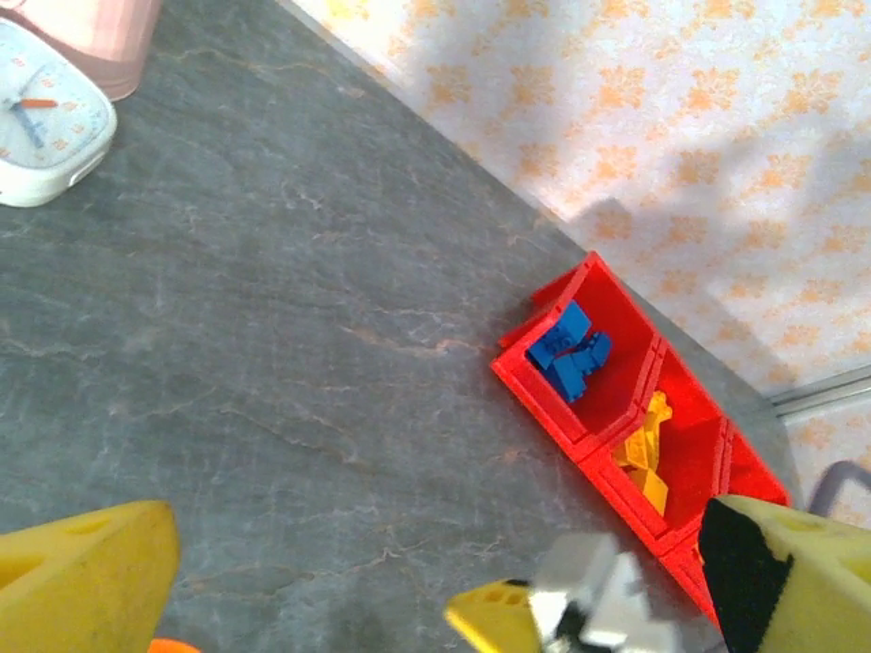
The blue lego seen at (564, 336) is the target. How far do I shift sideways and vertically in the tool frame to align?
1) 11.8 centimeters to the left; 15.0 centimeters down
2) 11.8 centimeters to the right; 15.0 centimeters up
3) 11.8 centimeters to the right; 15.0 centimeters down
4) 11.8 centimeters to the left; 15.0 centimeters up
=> 3) 11.8 centimeters to the right; 15.0 centimeters down
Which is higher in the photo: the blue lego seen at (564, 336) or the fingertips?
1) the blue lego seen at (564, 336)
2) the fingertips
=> 1) the blue lego seen at (564, 336)
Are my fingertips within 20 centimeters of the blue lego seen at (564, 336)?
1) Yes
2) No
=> 2) No
